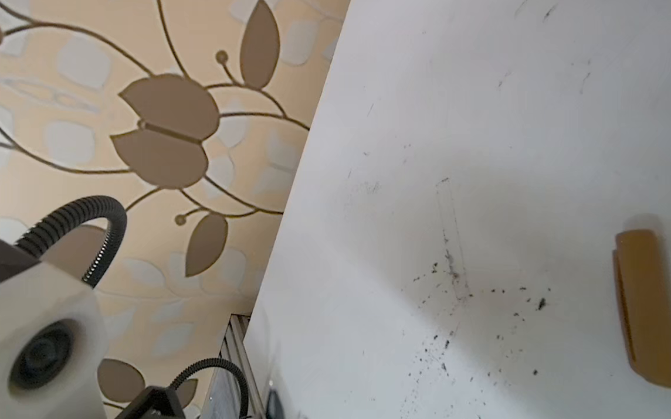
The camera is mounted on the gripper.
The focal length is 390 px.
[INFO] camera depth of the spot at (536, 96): 10.1 inches
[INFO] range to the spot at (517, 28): 11.1 inches
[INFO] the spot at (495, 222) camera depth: 10.2 inches
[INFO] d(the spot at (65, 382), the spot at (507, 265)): 8.9 inches
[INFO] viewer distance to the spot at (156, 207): 22.2 inches
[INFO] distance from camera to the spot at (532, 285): 9.0 inches
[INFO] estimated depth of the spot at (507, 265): 9.6 inches
